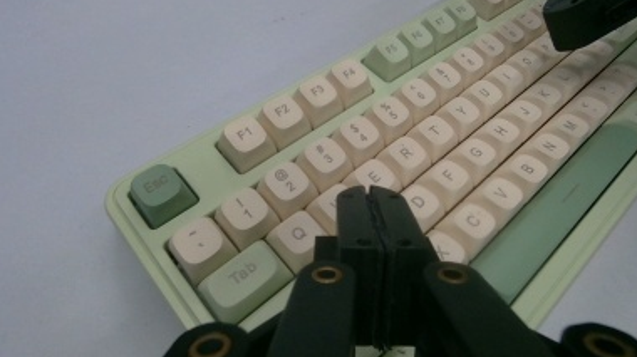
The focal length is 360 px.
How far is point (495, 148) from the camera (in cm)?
15.5
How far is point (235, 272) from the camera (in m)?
0.119
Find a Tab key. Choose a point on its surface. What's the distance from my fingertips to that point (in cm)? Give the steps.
Where the fingertips would meet: pixel (361, 217), depth ≈ 11.2 cm
Tab key: pixel (243, 274), depth ≈ 11.9 cm
Ahead = object depth − fingertip depth = 11.9 − 11.2 = 0.7 cm
Right of the fingertips ≈ -3.8 cm
Down from the fingertips ≈ 1.9 cm
Straight-line distance = √(ahead² + right² + down²) = √(0.7² + (-3.8)² + 1.9²) = 4.3 cm
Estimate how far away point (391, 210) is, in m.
0.086
